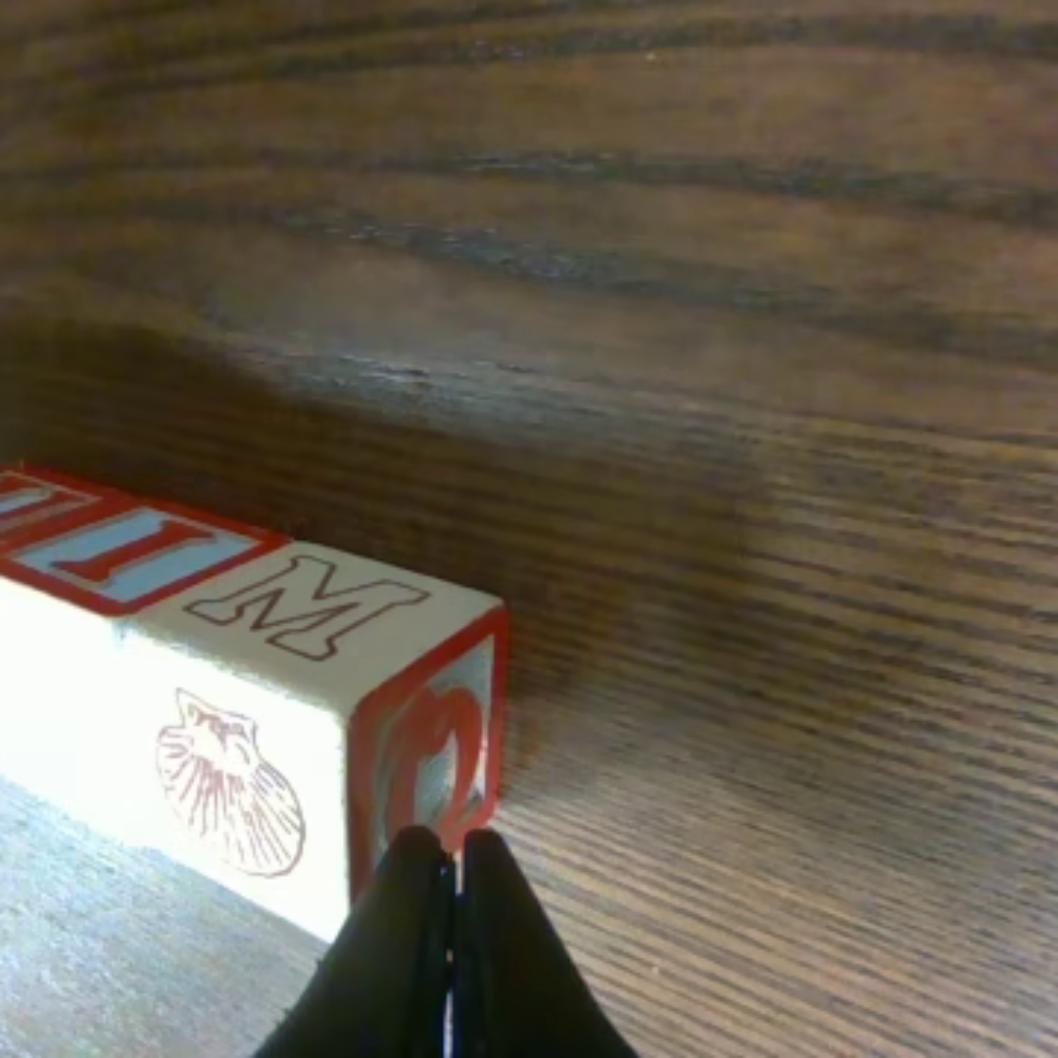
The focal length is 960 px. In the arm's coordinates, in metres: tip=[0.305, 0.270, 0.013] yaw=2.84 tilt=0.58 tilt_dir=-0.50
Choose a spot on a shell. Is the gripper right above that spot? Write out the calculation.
Shell: pixel (233, 771)
Where the gripper would land: (548, 768)
Error right in the picture ≈ -0.020 m
Error up in the picture ≈ 0.010 m
Picture right, in the arm's axes = (cos(yaw), sin(yaw)) = (cos(2.84), sin(2.84)) = (-0.955, 0.297)
Picture up, in the arm's axes = (-sin(yaw), cos(yaw)) = (-0.297, -0.955)
Move = error right × picture right + error up × picture up = -0.020 × (-0.955, 0.297) + 0.010 × (-0.297, -0.955) = (0.016, -0.015) m
Target = tip + move = (0.305, 0.270) + (0.016, -0.015) = (0.321, 0.255) m
Length of the move = √(0.016² + (-0.015)²) = 0.022 m
Lined up (within 0.02 m)? 0.022 ≥ 0.02, so no
